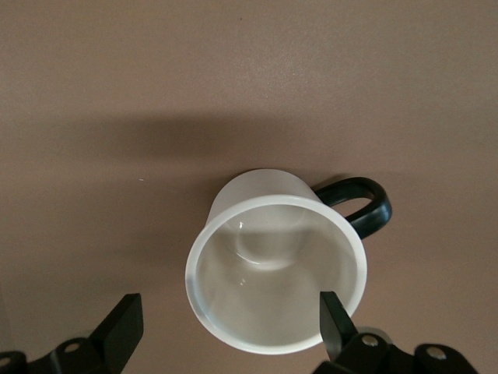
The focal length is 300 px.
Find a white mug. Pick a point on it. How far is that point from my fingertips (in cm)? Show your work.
Where the fingertips would meet: pixel (231, 298), depth: about 16.4 cm
White mug: pixel (272, 247), depth: about 24.2 cm
Forward = object depth - fingertip depth = 24.2 - 16.4 = 7.8 cm
Right of the fingertips: about 2.8 cm
Down from the fingertips: about -1.2 cm
Total distance = sqrt(forward^2 + right^2 + down^2) = sqrt(7.8^2 + 2.8^2 + (-1.2)^2) = 8.4 cm
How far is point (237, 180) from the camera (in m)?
0.21
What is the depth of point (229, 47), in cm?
20.2
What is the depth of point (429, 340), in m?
0.27
